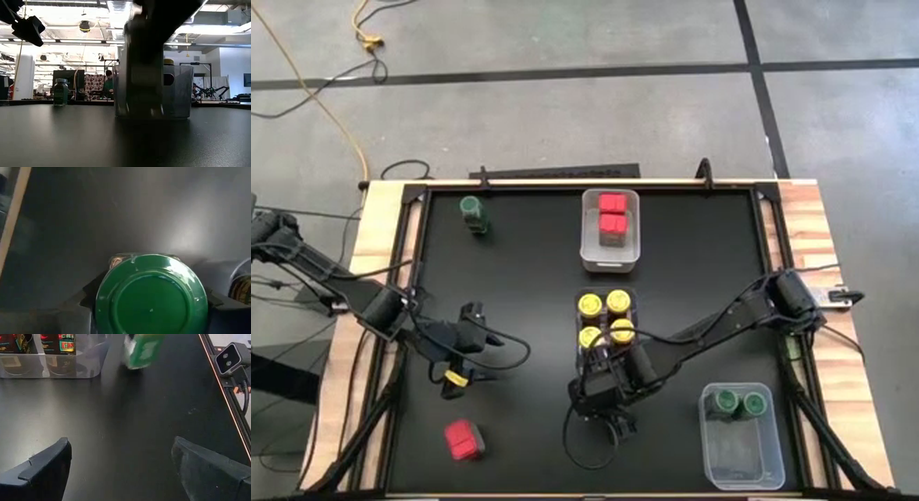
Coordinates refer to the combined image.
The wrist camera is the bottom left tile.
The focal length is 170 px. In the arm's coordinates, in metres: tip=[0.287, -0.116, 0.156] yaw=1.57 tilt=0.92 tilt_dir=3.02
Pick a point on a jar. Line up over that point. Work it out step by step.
Jar: pixel (143, 342)
Going straight down, the gripper lands at: (97, 486)
Gap right in the image ≈ 0.054 m
Gap up in the image ≈ 0.184 m
Image right, in the arm's axes = (cos(yaw), sin(yaw)) = (cos(1.57), sin(1.57)) = (0.001, 1.000)
Image up, in the arm's axes = (-sin(yaw), cos(yaw)) = (-1.000, 0.001)
Move = gap right × image right + gap up × image up = 0.054 × (0.001, 1.000) + 0.184 × (-1.000, 0.001) = (-0.184, 0.054) m
Target = tip + move = (0.287, -0.116) + (-0.184, 0.054) = (0.103, -0.062) m
Length of the move = √((-0.184)² + 0.054²) = 0.192 m
Lined up to begin with (within 0.02 m)? 0.192 ≥ 0.02, so no
